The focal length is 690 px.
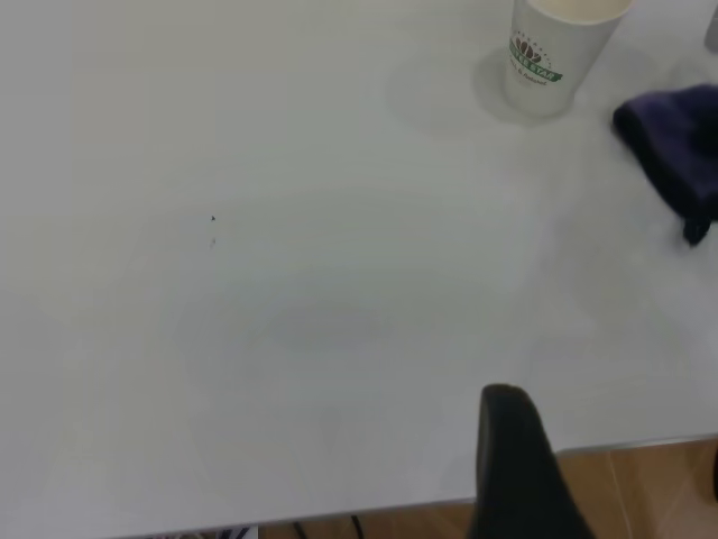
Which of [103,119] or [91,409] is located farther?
[103,119]

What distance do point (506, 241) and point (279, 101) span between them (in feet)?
0.763

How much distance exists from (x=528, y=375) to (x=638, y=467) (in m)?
1.039

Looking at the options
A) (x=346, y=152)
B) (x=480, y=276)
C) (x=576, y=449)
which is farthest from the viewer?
(x=346, y=152)

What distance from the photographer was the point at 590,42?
0.502 metres

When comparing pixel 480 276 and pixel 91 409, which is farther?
pixel 480 276

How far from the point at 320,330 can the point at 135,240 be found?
16.6 centimetres

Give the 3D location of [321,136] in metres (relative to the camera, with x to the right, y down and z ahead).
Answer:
(-0.039, -0.121, 0.588)

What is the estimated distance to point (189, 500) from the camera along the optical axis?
461 mm

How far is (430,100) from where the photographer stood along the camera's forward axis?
0.604 metres

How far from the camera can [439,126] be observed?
59.2cm

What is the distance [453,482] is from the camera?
1.531 feet

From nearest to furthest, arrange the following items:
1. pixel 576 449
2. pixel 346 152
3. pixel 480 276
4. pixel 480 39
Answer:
pixel 576 449
pixel 480 276
pixel 346 152
pixel 480 39

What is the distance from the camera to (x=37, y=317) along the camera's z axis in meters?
0.516

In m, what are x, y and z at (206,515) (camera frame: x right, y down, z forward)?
(-0.105, 0.158, 0.457)

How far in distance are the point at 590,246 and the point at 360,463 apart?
24.6 centimetres

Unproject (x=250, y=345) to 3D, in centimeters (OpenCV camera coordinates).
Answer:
(-8.6, 5.0, 50.7)

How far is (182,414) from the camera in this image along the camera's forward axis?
0.485 m

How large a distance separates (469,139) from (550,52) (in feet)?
0.327

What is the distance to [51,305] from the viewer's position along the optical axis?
0.520 m

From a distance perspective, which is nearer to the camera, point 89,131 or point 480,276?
point 480,276

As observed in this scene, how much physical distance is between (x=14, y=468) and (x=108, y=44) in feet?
1.237

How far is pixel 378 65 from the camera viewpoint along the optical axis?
62.0 cm
